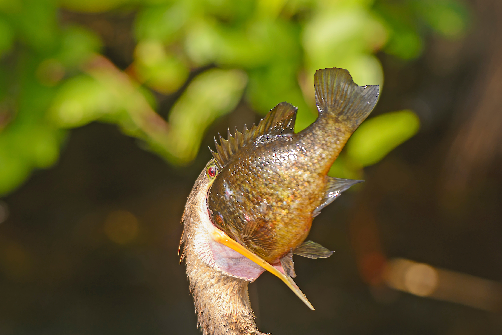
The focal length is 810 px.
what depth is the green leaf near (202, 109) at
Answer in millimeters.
Approximately 644 mm
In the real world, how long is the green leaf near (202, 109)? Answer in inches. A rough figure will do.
Approximately 3 in
